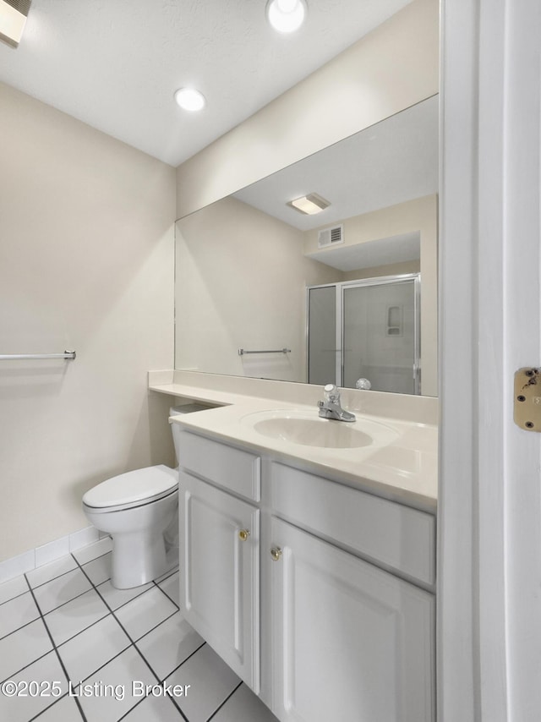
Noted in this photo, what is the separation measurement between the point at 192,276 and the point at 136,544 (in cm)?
152

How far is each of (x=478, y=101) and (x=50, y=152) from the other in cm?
194

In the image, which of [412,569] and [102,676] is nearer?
[412,569]

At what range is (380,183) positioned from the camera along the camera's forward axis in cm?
121

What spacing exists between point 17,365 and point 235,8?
172 cm

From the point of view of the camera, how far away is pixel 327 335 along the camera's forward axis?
1406mm

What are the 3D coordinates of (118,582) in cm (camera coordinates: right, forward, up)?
(-69, 142, -101)

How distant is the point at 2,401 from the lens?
1447 millimetres

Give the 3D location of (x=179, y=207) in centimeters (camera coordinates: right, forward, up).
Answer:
(-61, 208, 103)

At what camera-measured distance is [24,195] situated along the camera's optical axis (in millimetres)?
1482

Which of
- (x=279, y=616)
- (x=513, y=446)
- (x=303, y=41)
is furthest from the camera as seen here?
(x=303, y=41)

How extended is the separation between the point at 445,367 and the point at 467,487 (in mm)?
161

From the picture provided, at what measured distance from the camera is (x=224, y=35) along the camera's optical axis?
1.20 m

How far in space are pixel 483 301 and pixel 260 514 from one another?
2.45ft

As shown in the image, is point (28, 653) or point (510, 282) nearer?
point (510, 282)

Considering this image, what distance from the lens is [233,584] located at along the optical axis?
0.92 meters

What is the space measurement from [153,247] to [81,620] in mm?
1914

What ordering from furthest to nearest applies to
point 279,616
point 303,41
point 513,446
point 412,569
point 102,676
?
1. point 303,41
2. point 102,676
3. point 279,616
4. point 412,569
5. point 513,446

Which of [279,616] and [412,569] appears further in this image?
[279,616]

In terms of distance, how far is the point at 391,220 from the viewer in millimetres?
1178

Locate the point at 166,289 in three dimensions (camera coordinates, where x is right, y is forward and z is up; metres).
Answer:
(-0.69, 2.06, 0.47)

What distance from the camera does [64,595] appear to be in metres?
1.38

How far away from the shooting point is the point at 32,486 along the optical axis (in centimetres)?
154
